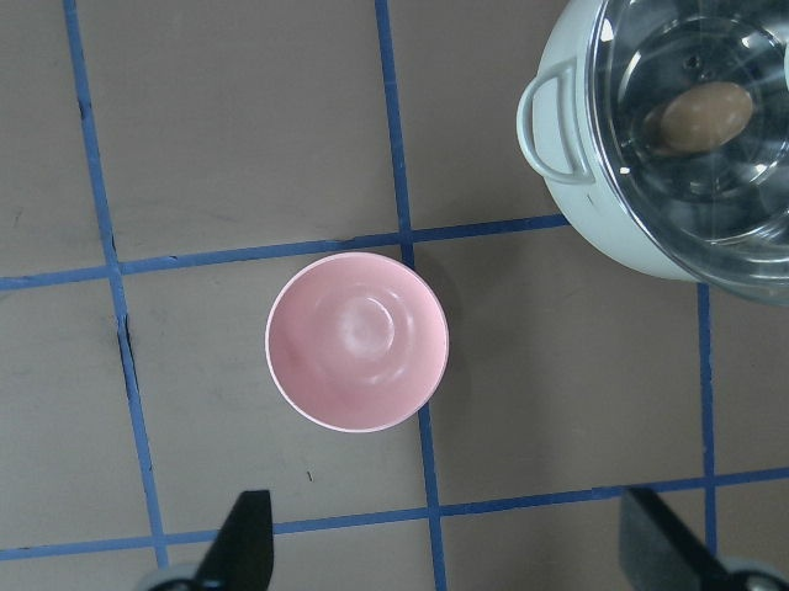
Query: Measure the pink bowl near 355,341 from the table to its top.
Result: 5.1 cm
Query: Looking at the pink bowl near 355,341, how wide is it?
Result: 13.4 cm
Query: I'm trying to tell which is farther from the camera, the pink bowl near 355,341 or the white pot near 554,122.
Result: the pink bowl
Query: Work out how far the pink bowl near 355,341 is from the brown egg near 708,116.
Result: 29.9 cm
